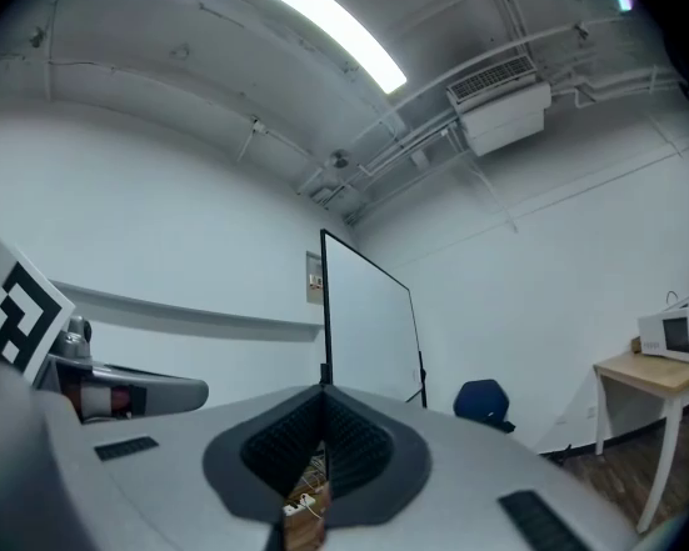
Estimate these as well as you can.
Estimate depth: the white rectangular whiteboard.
0.89 m.
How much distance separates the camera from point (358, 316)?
0.84 m.
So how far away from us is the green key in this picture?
Green key not found.
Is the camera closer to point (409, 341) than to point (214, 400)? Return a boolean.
False
